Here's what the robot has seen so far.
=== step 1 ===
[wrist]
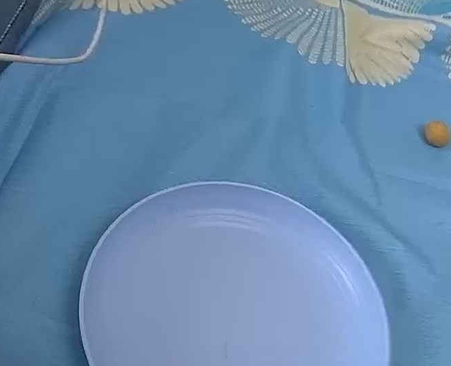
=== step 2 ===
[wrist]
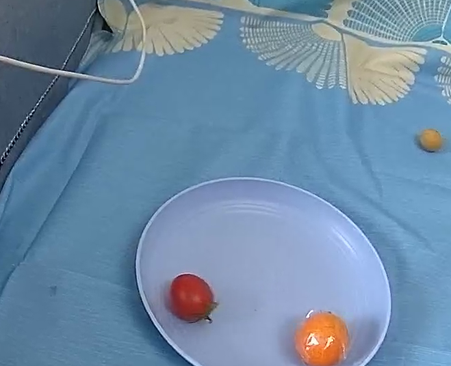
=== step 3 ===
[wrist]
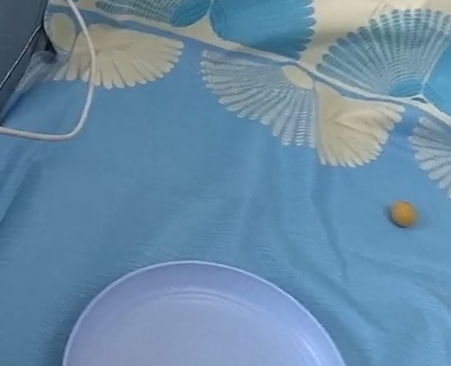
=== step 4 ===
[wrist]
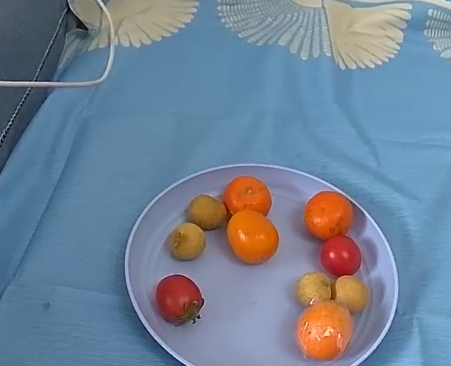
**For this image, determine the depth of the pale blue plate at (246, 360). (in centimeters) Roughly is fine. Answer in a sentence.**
The pale blue plate at (246, 360) lies at roughly 32 cm from the camera.

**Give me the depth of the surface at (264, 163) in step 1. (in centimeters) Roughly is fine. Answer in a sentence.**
From the look of it, the surface at (264, 163) in step 1 is 40 cm from the camera.

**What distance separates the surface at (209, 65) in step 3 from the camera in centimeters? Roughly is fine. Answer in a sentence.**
From the look of it, the surface at (209, 65) in step 3 is 62 cm from the camera.

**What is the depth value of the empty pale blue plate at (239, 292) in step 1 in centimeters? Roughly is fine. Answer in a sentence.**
The depth at the empty pale blue plate at (239, 292) in step 1 is 32 cm.

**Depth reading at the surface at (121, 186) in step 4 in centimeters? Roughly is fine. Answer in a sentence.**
The distance from the camera to the surface at (121, 186) in step 4 is 43 cm.

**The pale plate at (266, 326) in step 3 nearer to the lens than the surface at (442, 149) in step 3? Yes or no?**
yes

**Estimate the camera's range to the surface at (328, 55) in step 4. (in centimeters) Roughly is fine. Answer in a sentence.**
The depth of the surface at (328, 55) in step 4 is 56 cm.

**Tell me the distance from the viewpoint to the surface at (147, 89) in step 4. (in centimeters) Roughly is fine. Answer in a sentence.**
From the lens, the surface at (147, 89) in step 4 is about 53 cm away.

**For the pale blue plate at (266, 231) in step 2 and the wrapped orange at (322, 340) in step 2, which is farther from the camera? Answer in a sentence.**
Between the pale blue plate at (266, 231) in step 2 and the wrapped orange at (322, 340) in step 2, the more distant from the lens is the pale blue plate.

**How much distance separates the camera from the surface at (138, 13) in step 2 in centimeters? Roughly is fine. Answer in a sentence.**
From where the picture was taken, the surface at (138, 13) in step 2 is about 67 cm away.

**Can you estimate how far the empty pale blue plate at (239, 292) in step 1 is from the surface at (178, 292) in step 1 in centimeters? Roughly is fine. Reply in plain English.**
Straight-line distance, the surface at (178, 292) in step 1 to the empty pale blue plate at (239, 292) in step 1: 4 cm.

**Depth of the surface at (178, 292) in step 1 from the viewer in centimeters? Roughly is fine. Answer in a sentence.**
The camera is separated from the surface at (178, 292) in step 1 by 31 cm.

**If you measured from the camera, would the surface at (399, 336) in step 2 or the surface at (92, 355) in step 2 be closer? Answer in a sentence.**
Depth-wise, of the surface at (399, 336) in step 2 and the surface at (92, 355) in step 2, the nearer is the surface at (92, 355) in step 2.

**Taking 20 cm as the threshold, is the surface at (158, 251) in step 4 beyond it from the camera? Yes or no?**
yes

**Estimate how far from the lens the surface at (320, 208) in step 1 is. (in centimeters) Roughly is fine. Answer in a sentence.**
The surface at (320, 208) in step 1 appears at a camera distance of 39 cm.

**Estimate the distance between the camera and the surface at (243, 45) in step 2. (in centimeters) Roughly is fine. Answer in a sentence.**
The range from the camera to the surface at (243, 45) in step 2 is 66 cm.

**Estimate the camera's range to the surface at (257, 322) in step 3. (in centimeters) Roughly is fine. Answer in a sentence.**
From where the picture was taken, the surface at (257, 322) in step 3 is about 36 cm away.

